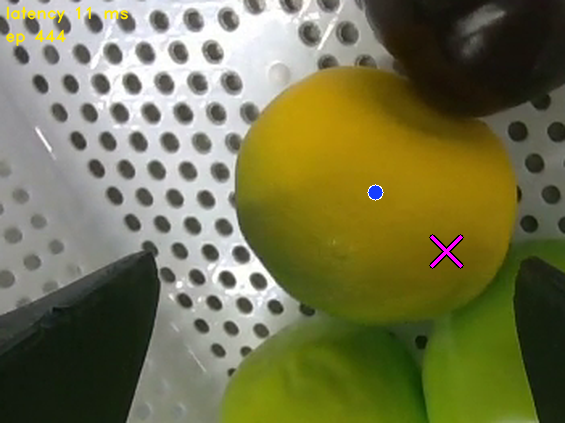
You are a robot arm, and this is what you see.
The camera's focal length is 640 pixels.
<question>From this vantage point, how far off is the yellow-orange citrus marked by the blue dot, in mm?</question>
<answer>142</answer>
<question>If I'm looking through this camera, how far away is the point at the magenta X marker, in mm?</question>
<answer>146</answer>
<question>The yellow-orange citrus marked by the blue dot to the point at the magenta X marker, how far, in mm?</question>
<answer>22</answer>
